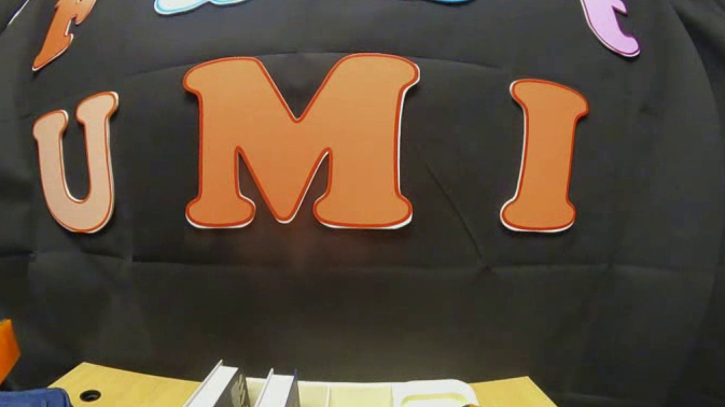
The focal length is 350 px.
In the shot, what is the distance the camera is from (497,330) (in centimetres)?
56.5

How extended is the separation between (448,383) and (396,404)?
0.075m

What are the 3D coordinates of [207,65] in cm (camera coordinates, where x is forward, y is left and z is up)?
(47.4, 23.8, 25.9)

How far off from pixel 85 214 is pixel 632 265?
1071mm

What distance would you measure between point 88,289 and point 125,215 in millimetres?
228

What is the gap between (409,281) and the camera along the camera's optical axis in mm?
543

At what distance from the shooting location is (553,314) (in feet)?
1.840

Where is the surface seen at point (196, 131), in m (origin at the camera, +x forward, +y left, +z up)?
(0.494, 0.254, 0.136)

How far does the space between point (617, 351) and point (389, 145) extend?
2.261 feet

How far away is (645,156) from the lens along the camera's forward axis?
1.734ft

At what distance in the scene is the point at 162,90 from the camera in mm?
487

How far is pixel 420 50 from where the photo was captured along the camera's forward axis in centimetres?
49.6

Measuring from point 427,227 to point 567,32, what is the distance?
1.723 feet

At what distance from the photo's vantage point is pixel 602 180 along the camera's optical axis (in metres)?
0.528

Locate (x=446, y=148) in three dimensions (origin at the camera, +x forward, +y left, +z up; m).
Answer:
(0.508, -0.124, 0.097)

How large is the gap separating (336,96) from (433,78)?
0.489ft

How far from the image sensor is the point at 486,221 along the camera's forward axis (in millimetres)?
529

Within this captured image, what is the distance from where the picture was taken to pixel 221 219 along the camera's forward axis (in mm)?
511
